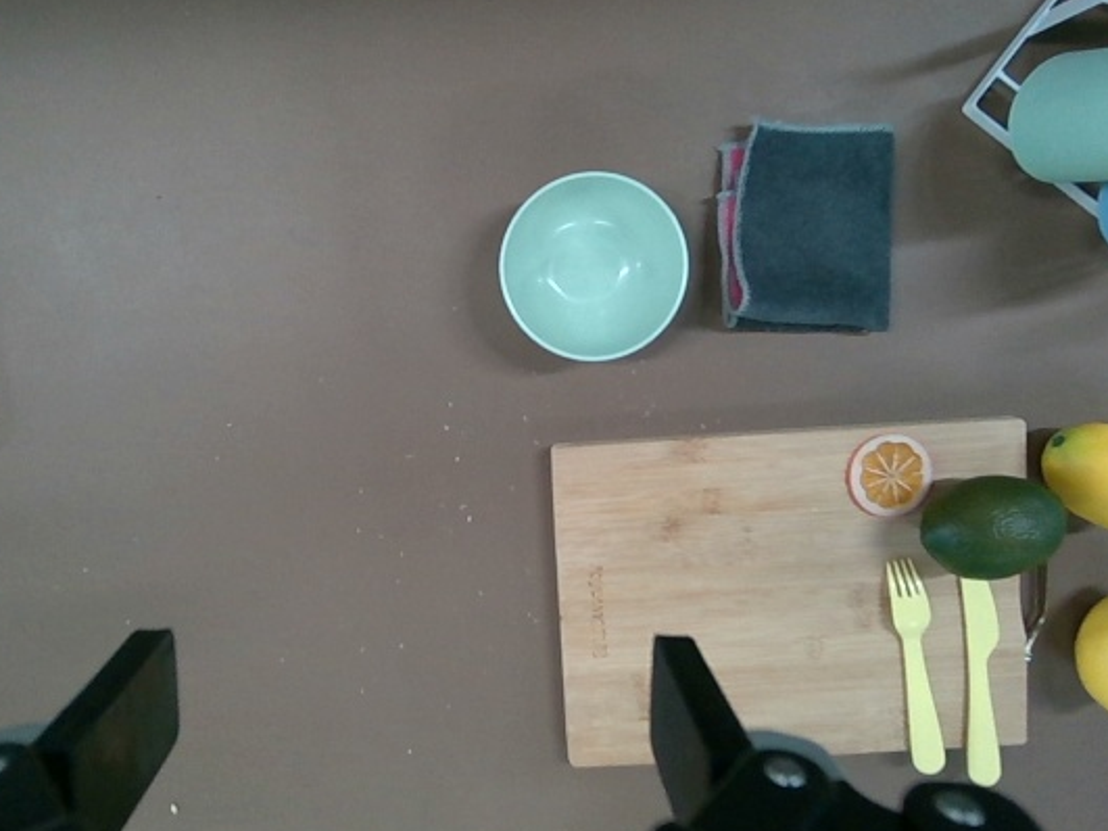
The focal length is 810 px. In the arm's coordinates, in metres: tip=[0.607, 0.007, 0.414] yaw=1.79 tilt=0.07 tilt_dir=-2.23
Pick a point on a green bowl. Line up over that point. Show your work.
Green bowl: pixel (591, 264)
Where the gripper would land: (481, 408)
Offset right in the image ≈ 0.078 m
Offset up in the image ≈ 0.101 m
Image right, in the arm's axes = (cos(yaw), sin(yaw)) = (cos(1.79), sin(1.79)) = (-0.217, 0.976)
Image up, in the arm's axes = (-sin(yaw), cos(yaw)) = (-0.976, -0.217)
Move = offset right × image right + offset up × image up = 0.078 × (-0.217, 0.976) + 0.101 × (-0.976, -0.217) = (-0.116, 0.054) m
New position = tip + move = (0.607, 0.007) + (-0.116, 0.054) = (0.491, 0.061) m
Length of the move = √((-0.116)² + 0.054²) = 0.128 m
Already lined up (within 0.02 m)? 0.128 ≥ 0.02, so no
